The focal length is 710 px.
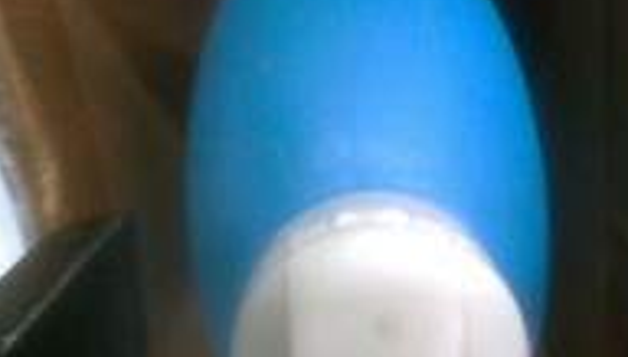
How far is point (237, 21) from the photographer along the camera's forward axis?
95 mm

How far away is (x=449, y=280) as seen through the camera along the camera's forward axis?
0.225 ft

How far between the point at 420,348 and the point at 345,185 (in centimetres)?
2.5

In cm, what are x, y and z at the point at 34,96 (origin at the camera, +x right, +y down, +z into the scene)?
(-4.1, -1.2, 10.5)

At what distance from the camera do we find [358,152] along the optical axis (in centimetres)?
8.9

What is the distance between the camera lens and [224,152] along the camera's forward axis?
0.328 ft

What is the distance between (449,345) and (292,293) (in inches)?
0.64

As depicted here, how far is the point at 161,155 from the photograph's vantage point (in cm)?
16.0

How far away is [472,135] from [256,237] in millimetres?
31

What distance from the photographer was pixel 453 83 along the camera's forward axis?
0.097 m

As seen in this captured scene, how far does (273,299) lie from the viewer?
0.072 metres

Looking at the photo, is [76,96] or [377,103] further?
[76,96]

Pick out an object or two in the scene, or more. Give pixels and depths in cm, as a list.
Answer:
- blue bottle [361,152]: 8.9 cm

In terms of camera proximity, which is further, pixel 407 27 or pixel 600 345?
pixel 600 345

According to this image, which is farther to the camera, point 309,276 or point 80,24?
point 80,24

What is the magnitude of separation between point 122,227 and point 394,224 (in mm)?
41

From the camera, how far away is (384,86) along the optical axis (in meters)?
0.094

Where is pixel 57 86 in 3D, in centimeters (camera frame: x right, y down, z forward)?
(-4.1, -1.4, 11.4)
